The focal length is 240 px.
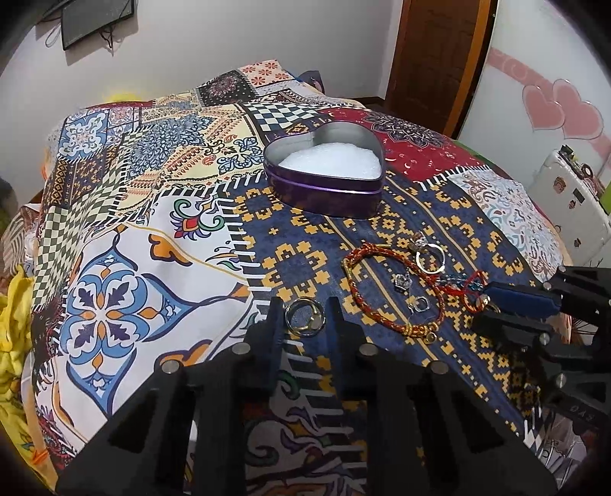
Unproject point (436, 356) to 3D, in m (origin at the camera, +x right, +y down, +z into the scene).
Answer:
(0.071, 0.060, 0.103)

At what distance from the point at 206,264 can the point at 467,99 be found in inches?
48.56

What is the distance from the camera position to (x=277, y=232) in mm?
165

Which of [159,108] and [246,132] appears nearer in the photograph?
[246,132]

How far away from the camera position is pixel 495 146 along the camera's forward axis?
2.444 feet

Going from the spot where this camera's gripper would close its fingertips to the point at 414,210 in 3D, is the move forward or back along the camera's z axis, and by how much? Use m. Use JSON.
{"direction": "forward", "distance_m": 0.038}

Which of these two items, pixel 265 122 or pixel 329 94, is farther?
pixel 329 94

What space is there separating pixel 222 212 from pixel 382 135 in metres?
0.197

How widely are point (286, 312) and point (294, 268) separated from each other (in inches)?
1.20

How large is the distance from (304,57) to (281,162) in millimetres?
1576

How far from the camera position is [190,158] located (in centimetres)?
20.9

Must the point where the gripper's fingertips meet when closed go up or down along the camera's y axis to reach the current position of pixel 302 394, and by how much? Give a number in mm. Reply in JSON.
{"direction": "down", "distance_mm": 30}

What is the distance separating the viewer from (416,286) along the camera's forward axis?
0.134 metres

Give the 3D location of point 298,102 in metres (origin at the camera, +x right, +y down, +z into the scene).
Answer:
(-0.018, -0.339, 0.479)

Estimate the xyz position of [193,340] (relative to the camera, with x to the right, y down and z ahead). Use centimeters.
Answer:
(-5.5, 4.6, 9.8)

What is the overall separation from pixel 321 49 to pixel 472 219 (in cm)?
170.5

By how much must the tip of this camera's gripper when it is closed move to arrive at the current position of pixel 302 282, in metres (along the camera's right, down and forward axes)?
(-0.002, -0.013, 0.009)

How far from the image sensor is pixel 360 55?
4.541ft

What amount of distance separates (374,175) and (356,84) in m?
2.004

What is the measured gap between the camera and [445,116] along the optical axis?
135.2 centimetres

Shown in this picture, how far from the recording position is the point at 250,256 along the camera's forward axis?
0.153m

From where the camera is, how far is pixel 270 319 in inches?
3.89

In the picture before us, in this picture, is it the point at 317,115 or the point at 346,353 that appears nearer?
the point at 346,353

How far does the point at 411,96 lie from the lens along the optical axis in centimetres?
154.1

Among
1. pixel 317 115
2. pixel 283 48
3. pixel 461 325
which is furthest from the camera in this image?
pixel 283 48

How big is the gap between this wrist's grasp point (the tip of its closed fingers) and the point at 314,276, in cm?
2.1

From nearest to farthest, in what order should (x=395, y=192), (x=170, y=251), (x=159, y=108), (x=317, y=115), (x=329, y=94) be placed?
(x=170, y=251) < (x=395, y=192) < (x=317, y=115) < (x=159, y=108) < (x=329, y=94)
